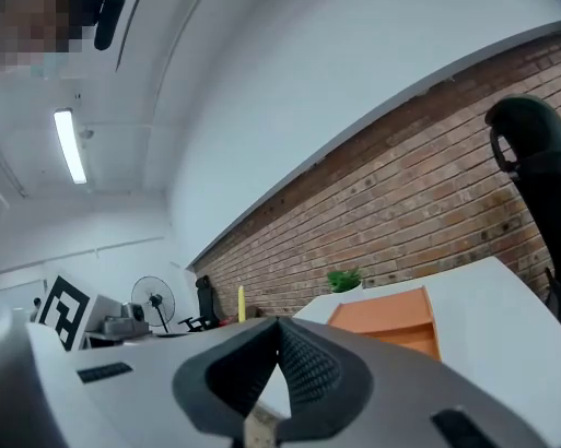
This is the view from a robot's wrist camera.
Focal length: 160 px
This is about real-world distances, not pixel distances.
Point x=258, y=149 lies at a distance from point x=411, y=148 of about 0.86 m.
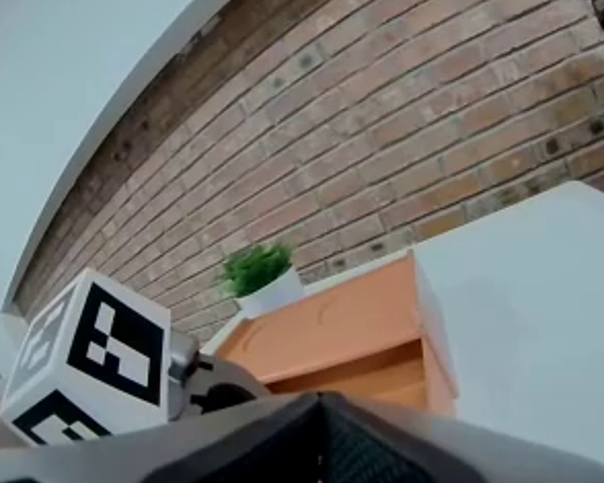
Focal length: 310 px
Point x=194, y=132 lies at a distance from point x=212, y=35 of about 0.27 m.
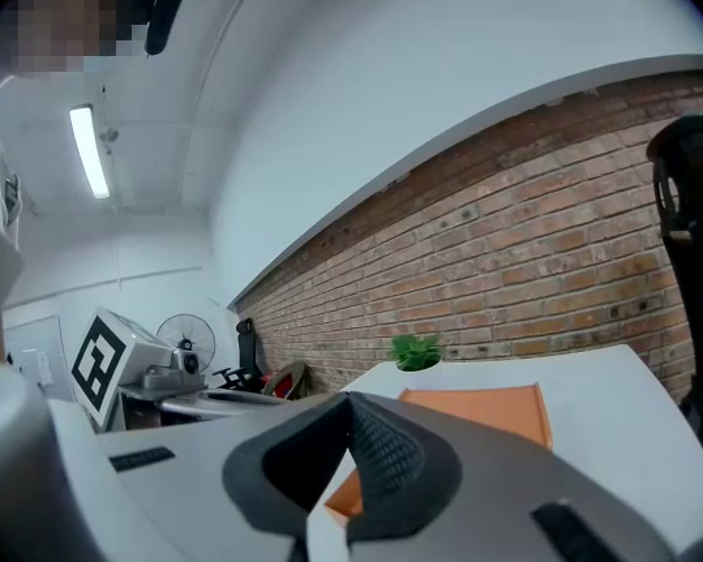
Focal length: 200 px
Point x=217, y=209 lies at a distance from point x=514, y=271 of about 3.10 m.
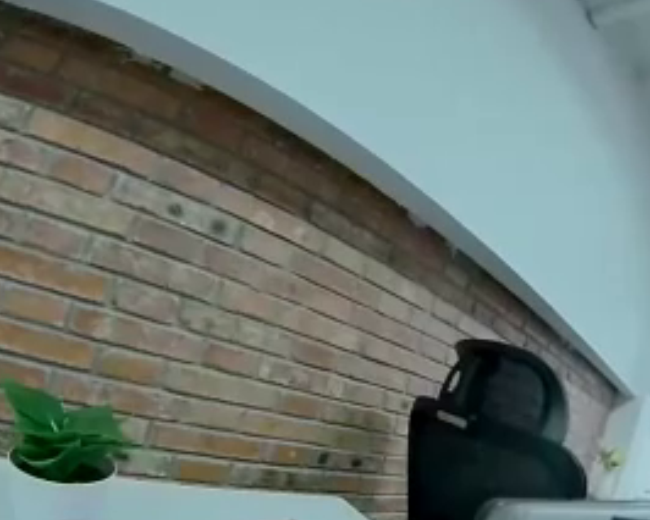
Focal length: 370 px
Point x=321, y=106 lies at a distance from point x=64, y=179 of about 0.47 m.
